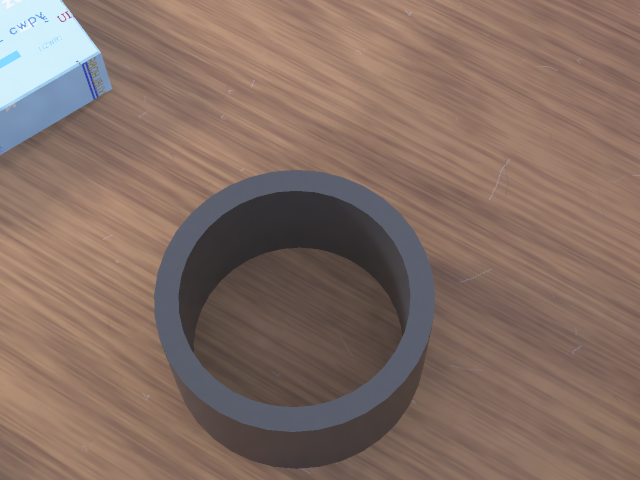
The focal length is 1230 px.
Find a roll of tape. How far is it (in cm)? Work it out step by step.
Position in the image: (288, 224)
Edges: (247, 178), (353, 455)
Size in pixels = √((353 - 247)² + (455 - 178)²) = 297 px
True size ≈ 10.2 cm
Distance from the camera = focal length × true size / size in pixels = 1230 × 10.2 / 297 = 42.2 cm
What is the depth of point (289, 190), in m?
0.419
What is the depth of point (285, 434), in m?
0.388
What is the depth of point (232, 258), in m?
0.451
